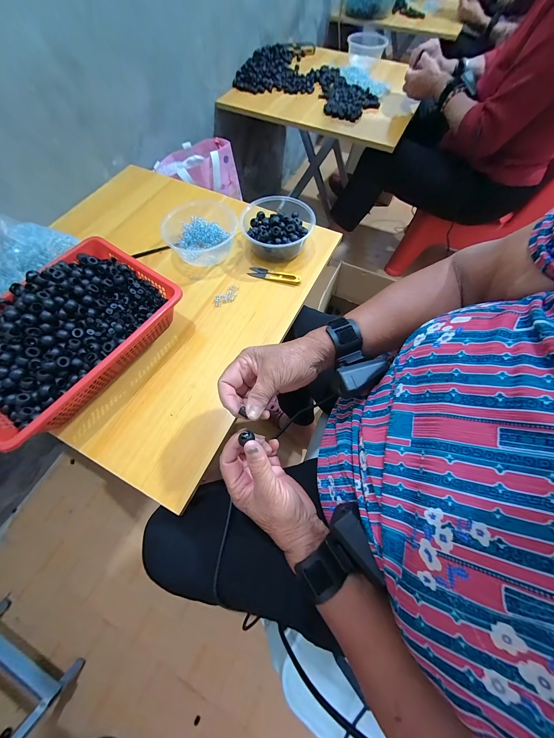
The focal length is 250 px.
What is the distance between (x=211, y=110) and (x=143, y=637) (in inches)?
60.25

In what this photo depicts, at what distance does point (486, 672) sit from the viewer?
13.4 centimetres

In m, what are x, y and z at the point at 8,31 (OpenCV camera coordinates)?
(-0.425, -0.535, 0.395)

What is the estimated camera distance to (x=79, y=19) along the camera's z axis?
47.1cm

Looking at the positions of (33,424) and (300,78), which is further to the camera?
(300,78)

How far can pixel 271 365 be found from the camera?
27.6 centimetres

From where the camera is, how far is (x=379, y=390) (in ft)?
0.927

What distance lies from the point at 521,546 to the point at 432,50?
3.750 feet

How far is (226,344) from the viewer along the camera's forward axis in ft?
1.425

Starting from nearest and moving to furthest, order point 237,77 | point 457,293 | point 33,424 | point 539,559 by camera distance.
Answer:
point 539,559 → point 457,293 → point 33,424 → point 237,77

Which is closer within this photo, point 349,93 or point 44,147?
point 44,147

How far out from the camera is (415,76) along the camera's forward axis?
69.7cm

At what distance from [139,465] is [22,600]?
798mm

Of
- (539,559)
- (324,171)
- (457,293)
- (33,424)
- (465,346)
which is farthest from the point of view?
(324,171)

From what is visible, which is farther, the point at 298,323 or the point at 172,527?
the point at 298,323

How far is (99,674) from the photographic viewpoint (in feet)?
2.029

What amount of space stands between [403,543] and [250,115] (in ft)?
3.667

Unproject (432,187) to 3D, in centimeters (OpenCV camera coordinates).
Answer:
(50.1, -58.5, 80.3)

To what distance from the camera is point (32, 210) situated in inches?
23.80

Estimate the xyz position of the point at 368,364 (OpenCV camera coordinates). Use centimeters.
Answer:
(10.8, -0.6, 29.5)

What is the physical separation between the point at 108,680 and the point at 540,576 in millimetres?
991

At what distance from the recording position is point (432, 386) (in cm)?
20.3

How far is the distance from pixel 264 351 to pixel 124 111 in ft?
2.478
